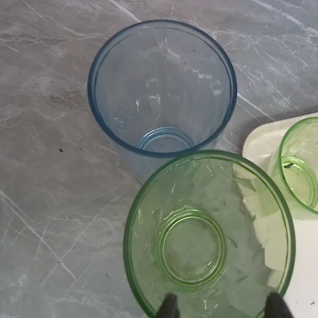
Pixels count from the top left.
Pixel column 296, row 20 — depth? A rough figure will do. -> about 36 centimetres
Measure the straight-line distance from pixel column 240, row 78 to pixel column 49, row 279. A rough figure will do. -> about 25 centimetres
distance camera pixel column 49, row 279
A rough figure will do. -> about 29 centimetres
